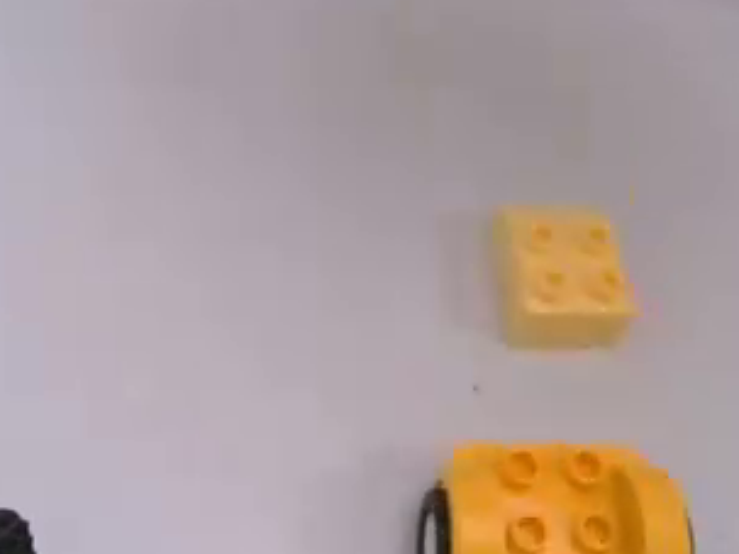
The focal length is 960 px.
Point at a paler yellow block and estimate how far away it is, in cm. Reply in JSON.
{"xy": [567, 296], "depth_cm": 26.9}
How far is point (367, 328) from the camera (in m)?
0.269
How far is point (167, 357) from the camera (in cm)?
25.0
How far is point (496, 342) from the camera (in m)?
0.275
